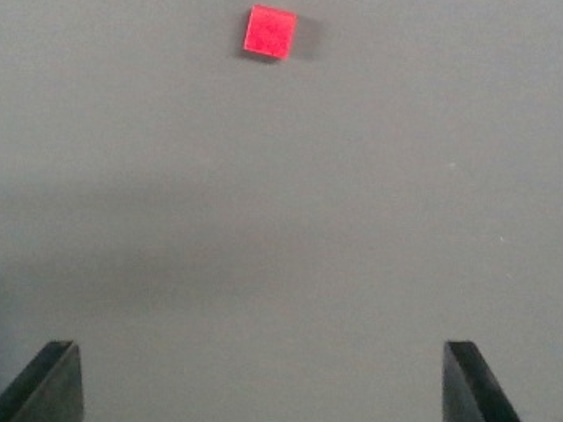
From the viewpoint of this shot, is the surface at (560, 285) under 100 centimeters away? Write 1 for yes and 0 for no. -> 1
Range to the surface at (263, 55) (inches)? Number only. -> 20.5
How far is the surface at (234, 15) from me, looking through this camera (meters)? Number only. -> 0.512
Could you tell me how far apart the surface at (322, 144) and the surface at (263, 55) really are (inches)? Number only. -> 3.7
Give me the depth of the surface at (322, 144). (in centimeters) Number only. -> 54.7
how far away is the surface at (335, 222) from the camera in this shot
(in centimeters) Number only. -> 57.2
